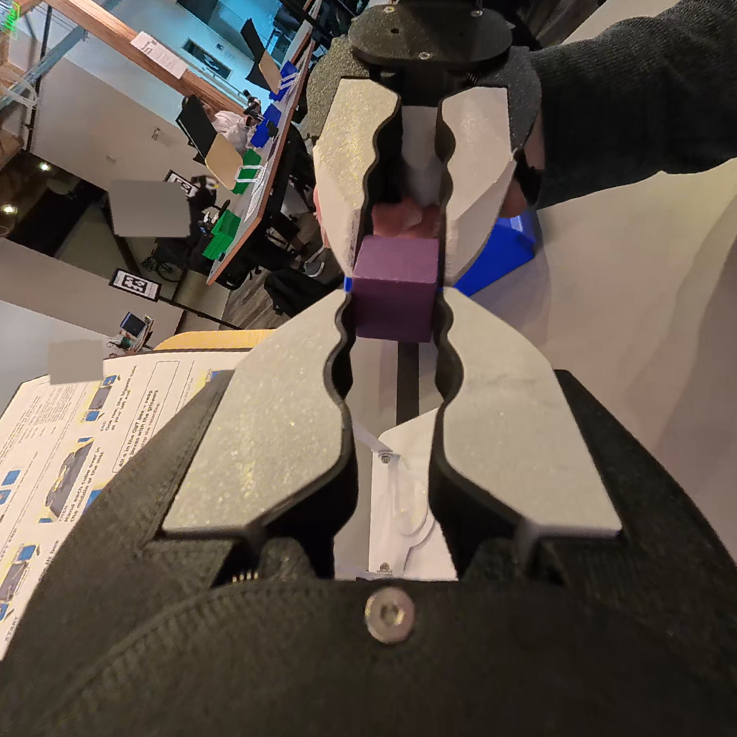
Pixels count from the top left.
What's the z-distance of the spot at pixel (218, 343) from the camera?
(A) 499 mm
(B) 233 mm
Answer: A
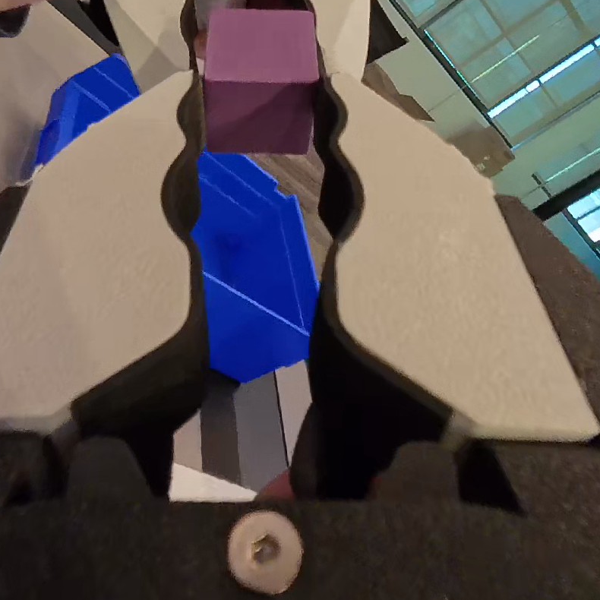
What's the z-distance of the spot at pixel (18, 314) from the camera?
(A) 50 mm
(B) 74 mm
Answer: B
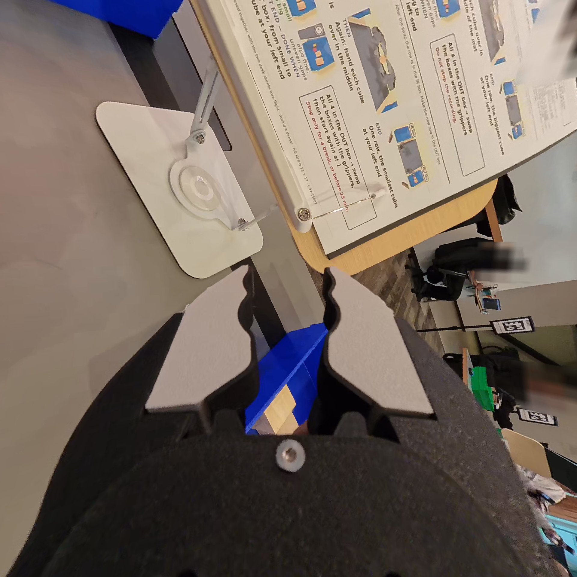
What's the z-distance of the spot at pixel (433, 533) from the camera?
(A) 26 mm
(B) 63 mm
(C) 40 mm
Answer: C
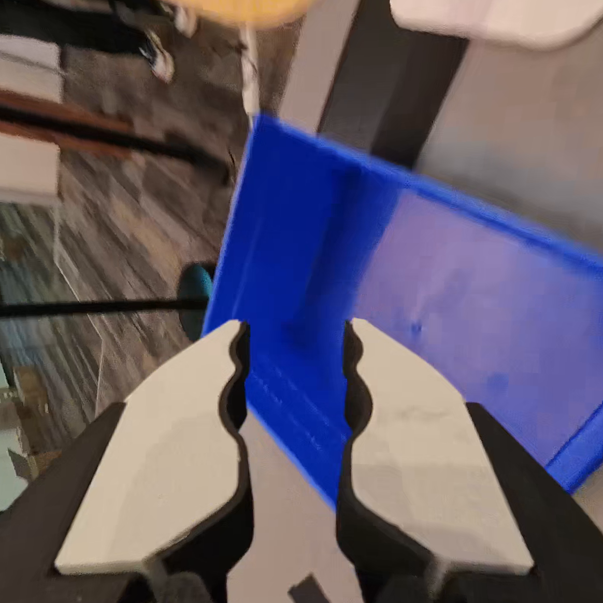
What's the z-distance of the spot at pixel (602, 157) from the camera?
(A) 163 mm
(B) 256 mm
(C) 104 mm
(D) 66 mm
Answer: B
